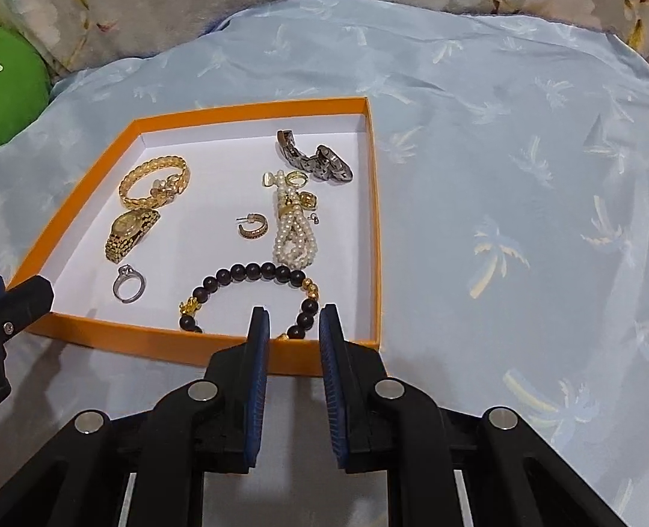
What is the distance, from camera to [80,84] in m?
0.42

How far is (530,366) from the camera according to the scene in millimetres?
146

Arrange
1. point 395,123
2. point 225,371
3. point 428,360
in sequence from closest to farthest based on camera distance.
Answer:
point 225,371 → point 428,360 → point 395,123

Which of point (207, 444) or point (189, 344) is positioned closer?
point (207, 444)

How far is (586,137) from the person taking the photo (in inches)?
9.55

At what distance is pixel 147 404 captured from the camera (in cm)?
14.8

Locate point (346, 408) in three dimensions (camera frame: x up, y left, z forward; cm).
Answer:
(-3.1, -0.5, 7.6)

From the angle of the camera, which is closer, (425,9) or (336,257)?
(336,257)

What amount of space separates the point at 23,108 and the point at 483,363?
65.3 cm

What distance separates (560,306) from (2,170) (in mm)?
555

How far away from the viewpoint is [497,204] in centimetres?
21.7

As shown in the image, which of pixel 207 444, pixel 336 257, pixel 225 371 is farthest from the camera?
pixel 336 257

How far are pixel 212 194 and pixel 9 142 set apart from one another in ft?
1.34

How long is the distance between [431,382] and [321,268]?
0.271 ft

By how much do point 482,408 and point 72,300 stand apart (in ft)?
0.75

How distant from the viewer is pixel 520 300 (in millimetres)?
171

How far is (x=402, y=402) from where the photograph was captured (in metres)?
0.07

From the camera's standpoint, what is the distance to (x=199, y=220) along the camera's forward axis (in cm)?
23.0

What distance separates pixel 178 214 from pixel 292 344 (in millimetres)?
147

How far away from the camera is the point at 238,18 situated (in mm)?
397

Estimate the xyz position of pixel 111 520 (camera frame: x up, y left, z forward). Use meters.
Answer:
(-0.055, 0.041, 0.053)

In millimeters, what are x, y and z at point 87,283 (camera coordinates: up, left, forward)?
(-16, 147, 199)

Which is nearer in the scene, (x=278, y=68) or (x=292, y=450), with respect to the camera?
(x=292, y=450)
